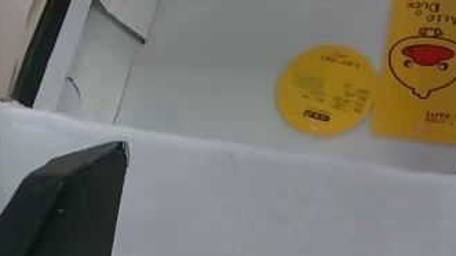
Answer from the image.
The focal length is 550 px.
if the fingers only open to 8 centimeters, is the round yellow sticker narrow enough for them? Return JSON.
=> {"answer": true}
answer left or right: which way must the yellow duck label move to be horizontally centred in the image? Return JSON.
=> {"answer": "left"}
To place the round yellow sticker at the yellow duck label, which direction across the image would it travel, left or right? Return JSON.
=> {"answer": "right"}
